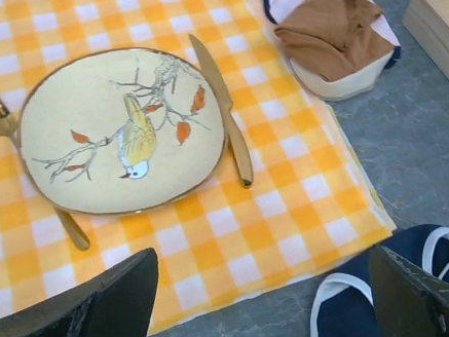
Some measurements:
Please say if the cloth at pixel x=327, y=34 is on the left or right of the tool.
Pretty sure it's right.

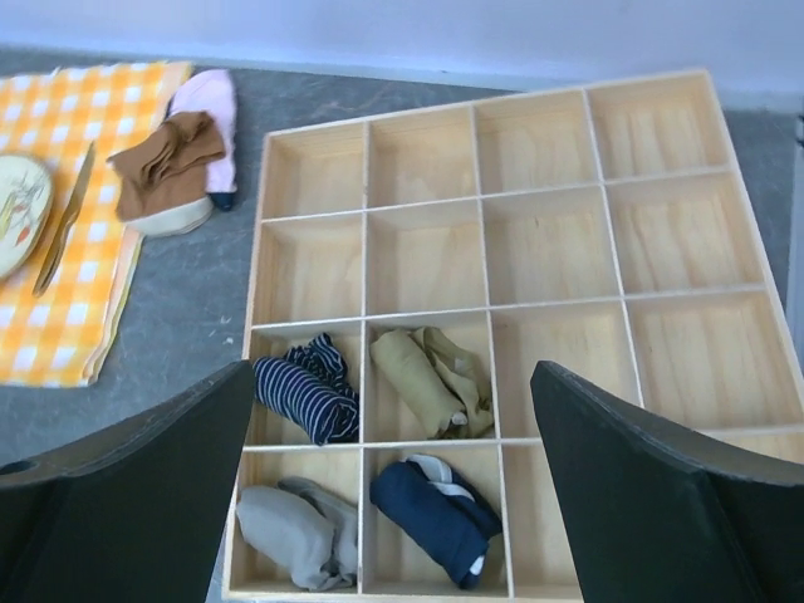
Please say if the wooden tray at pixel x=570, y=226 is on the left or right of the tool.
Pretty sure it's right.

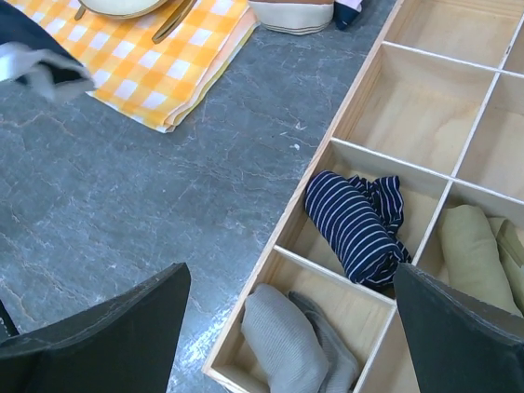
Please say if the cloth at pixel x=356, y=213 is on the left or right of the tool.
Pretty sure it's right.

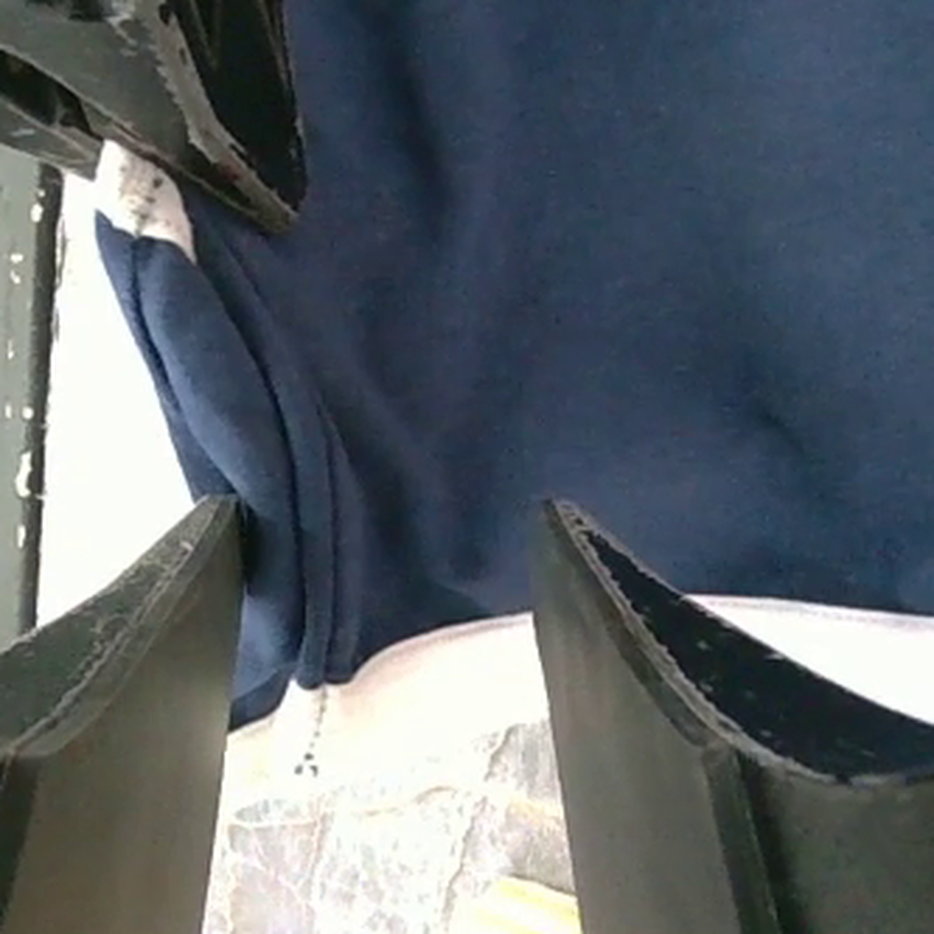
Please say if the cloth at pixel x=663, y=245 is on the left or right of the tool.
Pretty sure it's right.

